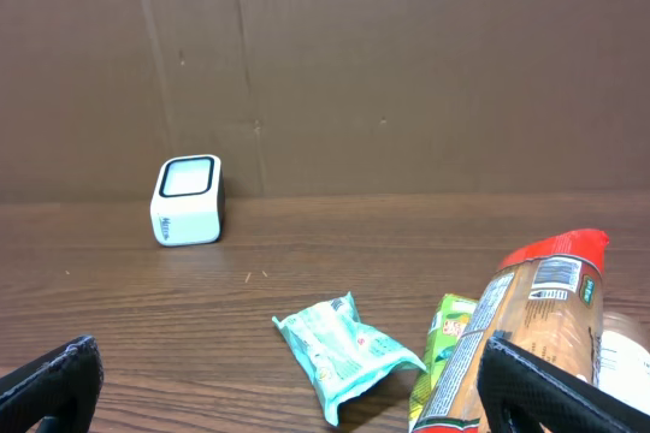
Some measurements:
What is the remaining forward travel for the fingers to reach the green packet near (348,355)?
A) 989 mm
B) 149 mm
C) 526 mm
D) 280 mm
B) 149 mm
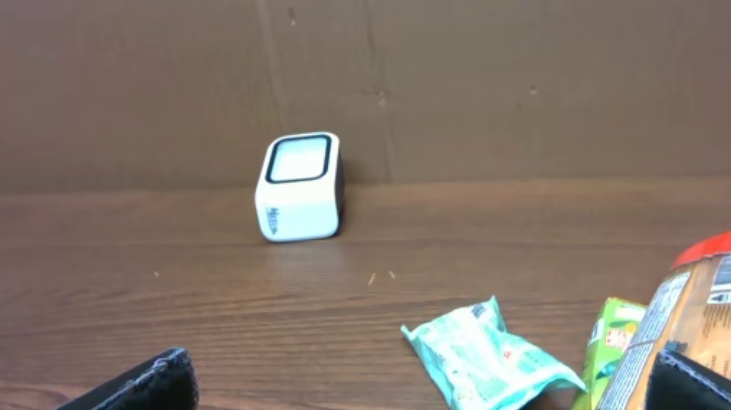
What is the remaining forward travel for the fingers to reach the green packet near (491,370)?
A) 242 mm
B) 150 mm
B) 150 mm
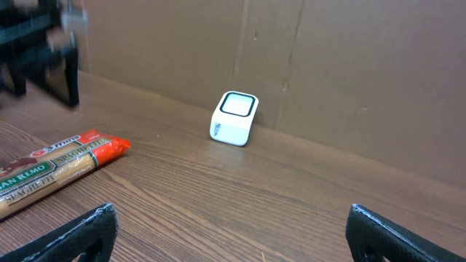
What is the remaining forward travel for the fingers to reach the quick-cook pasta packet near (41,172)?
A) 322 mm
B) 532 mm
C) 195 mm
C) 195 mm
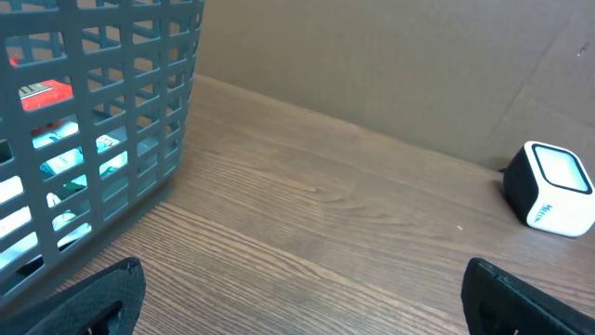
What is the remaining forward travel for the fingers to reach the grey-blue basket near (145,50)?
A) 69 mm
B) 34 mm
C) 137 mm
C) 137 mm
